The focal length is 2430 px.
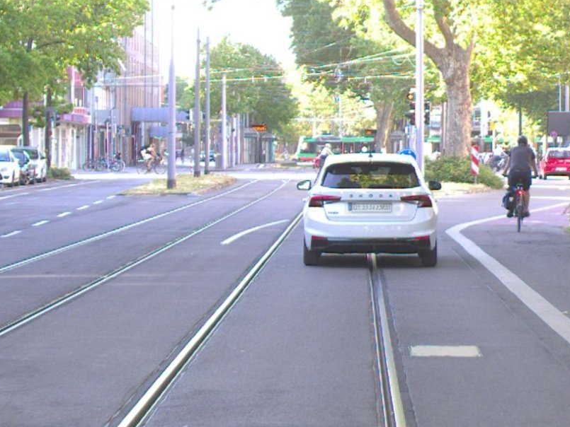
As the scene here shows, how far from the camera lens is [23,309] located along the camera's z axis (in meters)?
21.8

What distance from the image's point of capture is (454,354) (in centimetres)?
1750

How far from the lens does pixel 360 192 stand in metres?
29.9

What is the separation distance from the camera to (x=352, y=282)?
1039 inches

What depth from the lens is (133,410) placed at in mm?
13713

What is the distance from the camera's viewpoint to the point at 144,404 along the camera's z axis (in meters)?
14.0

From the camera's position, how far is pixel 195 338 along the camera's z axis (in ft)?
61.1

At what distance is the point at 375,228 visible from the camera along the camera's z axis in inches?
1174
